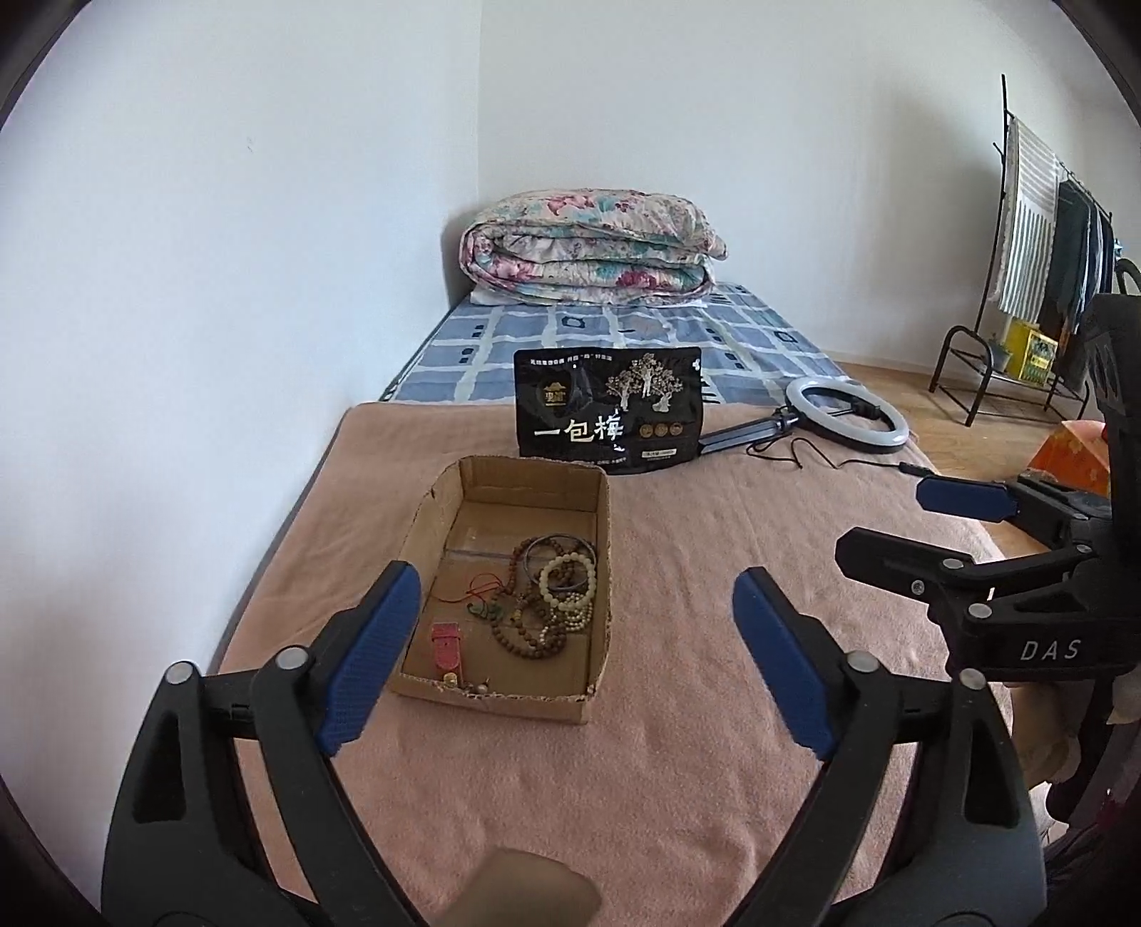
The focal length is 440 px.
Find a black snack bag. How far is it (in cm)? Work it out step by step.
Position in the image: (624, 410)
Opposite edges: (516, 410), (702, 410)
Size in the image = 702 - 516 = 186 px
Physical size ≈ 23.3 cm
Depth = focal length * physical size / size in the image = 440 * 23.3 / 186 = 55.1 cm
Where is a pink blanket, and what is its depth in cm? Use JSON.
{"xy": [667, 799], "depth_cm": 23.5}
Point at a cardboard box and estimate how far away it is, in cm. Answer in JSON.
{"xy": [485, 503], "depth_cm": 48.9}
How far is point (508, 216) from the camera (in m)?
1.022
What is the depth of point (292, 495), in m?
0.476
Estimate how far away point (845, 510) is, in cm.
48.9
